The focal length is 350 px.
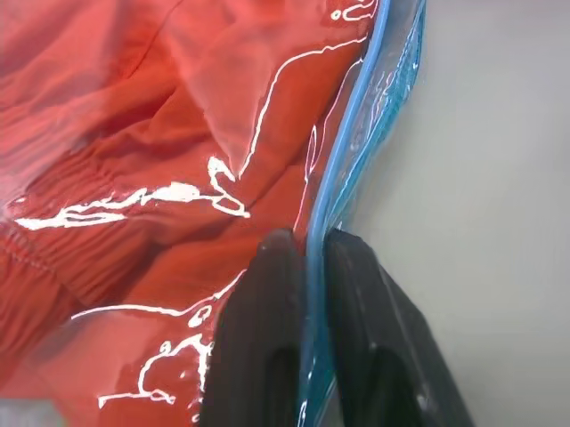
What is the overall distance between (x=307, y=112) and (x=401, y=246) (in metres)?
0.054

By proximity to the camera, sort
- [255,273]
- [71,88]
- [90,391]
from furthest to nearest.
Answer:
[71,88], [90,391], [255,273]

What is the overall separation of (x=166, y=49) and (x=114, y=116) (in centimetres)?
3.5

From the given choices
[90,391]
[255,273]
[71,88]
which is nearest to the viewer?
[255,273]

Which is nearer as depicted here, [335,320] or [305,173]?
[335,320]

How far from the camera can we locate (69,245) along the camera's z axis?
4.39 inches

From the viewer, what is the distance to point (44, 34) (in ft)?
0.492

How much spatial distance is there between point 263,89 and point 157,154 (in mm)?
44

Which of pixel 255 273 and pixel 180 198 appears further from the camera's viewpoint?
pixel 180 198

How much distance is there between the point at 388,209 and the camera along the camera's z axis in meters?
0.116

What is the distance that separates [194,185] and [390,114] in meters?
0.068

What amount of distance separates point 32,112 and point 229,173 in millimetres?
91

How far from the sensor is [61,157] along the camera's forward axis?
0.420ft

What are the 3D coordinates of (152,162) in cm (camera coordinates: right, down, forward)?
(-4.7, -1.9, 12.5)

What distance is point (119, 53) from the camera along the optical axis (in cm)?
14.3

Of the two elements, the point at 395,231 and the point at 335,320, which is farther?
the point at 395,231

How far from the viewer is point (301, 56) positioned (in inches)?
4.78

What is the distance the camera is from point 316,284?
0.084 metres

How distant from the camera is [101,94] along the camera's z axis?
0.136 meters

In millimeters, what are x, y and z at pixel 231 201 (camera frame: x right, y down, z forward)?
(-17, -4, 114)

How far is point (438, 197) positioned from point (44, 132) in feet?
0.484

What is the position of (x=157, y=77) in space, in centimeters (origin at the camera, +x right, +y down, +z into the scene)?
(-5.0, -5.4, 13.6)

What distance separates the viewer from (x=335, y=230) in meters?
0.086
